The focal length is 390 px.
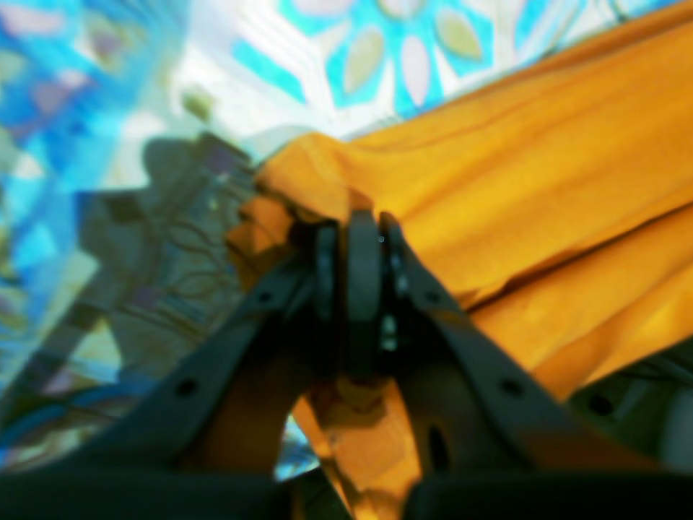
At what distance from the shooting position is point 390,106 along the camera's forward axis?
0.115 m

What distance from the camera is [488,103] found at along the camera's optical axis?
11.7 centimetres

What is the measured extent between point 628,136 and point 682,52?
30 mm

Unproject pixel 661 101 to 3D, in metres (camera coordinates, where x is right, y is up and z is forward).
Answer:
(0.106, 0.053, 0.128)

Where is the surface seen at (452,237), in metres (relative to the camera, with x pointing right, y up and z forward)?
(0.034, 0.007, 0.123)

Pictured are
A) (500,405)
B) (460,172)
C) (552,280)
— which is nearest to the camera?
(500,405)

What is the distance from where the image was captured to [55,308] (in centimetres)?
11.1

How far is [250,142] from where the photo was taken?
4.32 inches

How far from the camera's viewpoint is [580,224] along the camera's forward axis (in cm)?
13.4

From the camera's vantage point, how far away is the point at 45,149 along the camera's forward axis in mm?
99

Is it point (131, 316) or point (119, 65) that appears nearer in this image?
point (119, 65)

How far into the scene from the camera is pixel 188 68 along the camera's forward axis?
100 millimetres

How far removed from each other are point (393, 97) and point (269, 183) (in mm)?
44

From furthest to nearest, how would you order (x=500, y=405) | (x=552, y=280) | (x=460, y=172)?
(x=552, y=280) → (x=460, y=172) → (x=500, y=405)

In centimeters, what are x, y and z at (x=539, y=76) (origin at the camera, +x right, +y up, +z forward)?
(6.0, 5.7, 11.9)

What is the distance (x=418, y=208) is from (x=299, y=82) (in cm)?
4.8

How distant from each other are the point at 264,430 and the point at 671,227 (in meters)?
0.169

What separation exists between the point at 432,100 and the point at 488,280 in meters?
0.060

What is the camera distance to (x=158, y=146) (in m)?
0.105

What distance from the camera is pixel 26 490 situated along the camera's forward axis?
0.134 ft

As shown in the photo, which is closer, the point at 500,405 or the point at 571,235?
the point at 500,405

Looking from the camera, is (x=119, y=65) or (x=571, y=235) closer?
(x=119, y=65)

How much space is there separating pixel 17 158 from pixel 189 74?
0.153 ft
